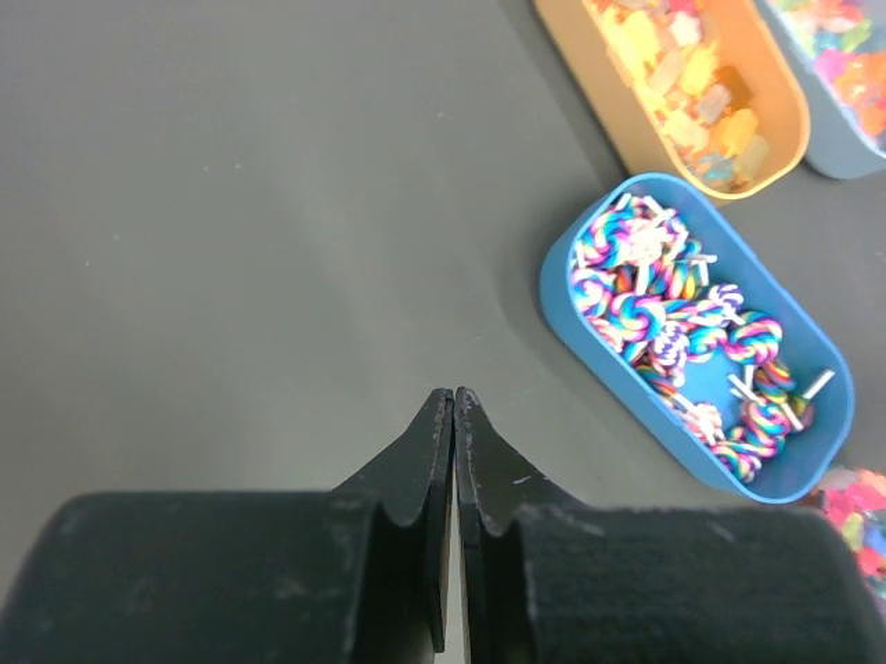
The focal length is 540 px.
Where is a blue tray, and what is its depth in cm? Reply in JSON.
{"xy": [792, 473], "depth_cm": 29.9}
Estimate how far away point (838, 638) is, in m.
0.029
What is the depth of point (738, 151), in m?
0.327
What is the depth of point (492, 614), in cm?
5.7
